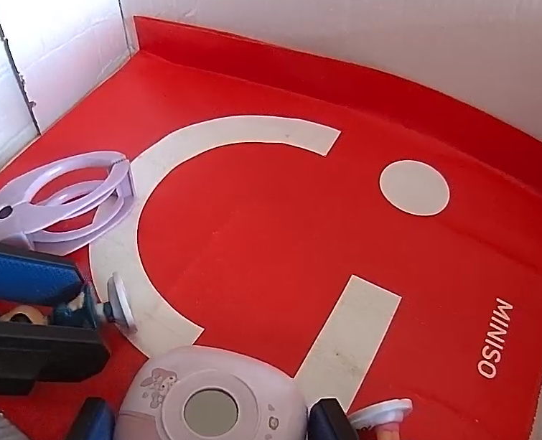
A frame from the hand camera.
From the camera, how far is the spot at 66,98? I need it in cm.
From the viewpoint of this photo, the spot at 66,98 is 22.2 centimeters away.

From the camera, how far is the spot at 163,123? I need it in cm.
From the viewpoint of this photo, the spot at 163,123 is 21.6 centimeters away.

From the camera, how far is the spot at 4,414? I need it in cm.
From the viewpoint of this photo, the spot at 4,414 is 12.0 centimeters away.

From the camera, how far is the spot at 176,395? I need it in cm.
From the viewpoint of this photo, the spot at 176,395 is 10.6 centimeters away.

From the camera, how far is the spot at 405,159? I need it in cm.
From the viewpoint of this photo, the spot at 405,159 is 20.2 centimeters away.

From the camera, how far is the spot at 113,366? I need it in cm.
From the viewpoint of this photo, the spot at 113,366 is 13.6 centimeters away.

